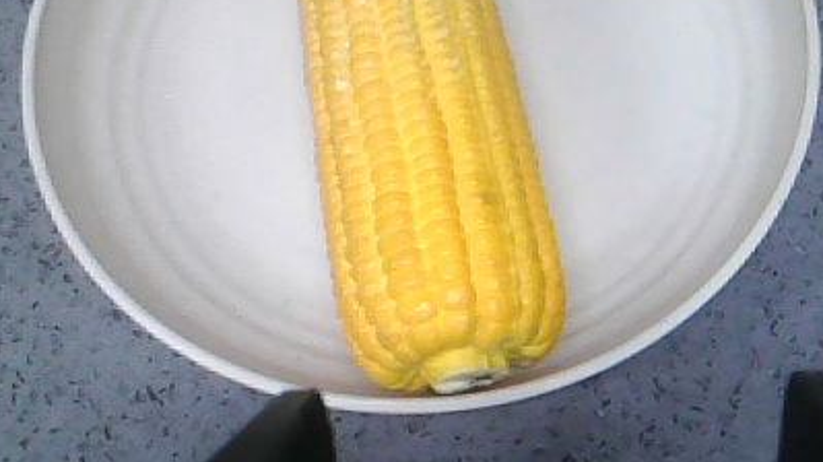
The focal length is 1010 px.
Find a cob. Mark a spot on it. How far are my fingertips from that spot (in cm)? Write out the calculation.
Where the fingertips would meet: pixel (557, 443), depth ≈ 12.0 cm
Cob: pixel (442, 244), depth ≈ 20.2 cm
Forward = object depth - fingertip depth = 20.2 - 12.0 = 8.2 cm
Right of the fingertips ≈ -2.3 cm
Down from the fingertips ≈ -1.9 cm
Distance = √(forward² + right² + down²) = √(8.2² + (-2.3)² + (-1.9)²) = 8.7 cm
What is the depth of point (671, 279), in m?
0.240
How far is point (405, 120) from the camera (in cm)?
21.3
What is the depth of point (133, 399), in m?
0.238
